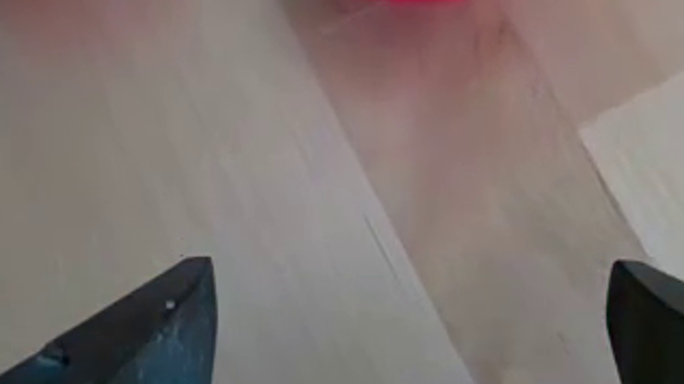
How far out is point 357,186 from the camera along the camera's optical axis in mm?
159

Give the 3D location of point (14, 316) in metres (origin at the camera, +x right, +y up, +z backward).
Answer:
(-0.071, -0.027, -0.155)

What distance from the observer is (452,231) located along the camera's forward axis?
157 millimetres

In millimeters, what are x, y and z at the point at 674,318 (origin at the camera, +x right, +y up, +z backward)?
(43, -16, -89)

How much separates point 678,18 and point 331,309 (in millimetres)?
108

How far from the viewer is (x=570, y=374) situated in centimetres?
15.0

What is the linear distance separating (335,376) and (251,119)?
2.38 inches

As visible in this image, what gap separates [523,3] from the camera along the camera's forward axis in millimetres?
168

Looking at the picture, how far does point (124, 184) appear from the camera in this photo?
6.31 inches

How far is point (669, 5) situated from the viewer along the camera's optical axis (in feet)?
0.550

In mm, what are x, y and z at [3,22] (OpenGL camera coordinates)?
(-81, 41, -170)

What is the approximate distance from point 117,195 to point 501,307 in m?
0.089

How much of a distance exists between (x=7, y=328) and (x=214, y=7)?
0.086 m

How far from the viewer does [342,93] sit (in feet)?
0.538

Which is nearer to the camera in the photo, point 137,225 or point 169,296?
point 169,296

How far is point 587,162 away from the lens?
0.523 feet

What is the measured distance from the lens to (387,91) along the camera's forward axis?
16.4 centimetres

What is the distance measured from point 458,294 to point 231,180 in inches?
2.22

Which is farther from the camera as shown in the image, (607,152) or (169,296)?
(607,152)

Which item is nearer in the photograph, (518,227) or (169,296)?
(169,296)
